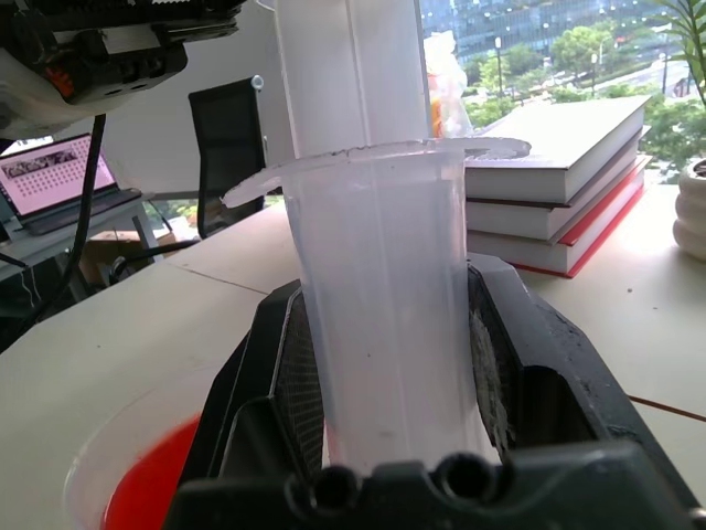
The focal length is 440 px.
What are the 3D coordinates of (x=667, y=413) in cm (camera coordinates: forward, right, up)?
(23.0, 17.4, -8.1)

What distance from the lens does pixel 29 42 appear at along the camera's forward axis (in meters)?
0.120

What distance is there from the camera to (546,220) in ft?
1.136

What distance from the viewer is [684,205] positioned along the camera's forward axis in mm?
358

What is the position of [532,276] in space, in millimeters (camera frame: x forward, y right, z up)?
(384, 165, -11)

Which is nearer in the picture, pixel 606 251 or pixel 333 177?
pixel 333 177

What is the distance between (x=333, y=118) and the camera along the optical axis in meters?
0.083

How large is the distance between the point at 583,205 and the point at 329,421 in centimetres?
34.9

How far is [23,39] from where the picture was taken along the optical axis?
0.398ft

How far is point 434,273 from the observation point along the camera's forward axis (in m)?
0.082

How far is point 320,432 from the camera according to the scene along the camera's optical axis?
0.088 m

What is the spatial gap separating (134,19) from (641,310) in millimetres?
354

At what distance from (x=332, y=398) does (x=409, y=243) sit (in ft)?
0.122

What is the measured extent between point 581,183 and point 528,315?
32.9cm

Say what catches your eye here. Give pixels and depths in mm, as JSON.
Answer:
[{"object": "stacked books", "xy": [562, 183], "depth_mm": 328}, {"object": "syringe", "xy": [382, 321], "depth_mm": 84}]

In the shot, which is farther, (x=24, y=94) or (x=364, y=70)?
(x=24, y=94)

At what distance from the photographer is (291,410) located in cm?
6.8

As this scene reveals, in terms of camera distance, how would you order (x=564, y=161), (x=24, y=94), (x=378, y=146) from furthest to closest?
(x=564, y=161) > (x=24, y=94) > (x=378, y=146)
